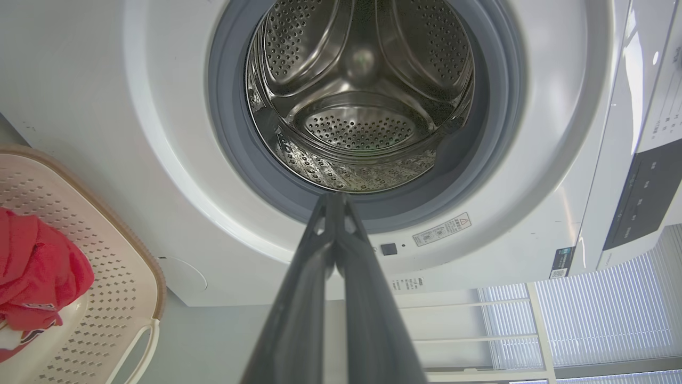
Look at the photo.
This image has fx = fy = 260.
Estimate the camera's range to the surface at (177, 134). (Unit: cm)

34

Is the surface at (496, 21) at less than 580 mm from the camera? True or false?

true

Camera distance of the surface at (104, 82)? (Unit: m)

0.29

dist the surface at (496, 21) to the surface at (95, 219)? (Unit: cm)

52

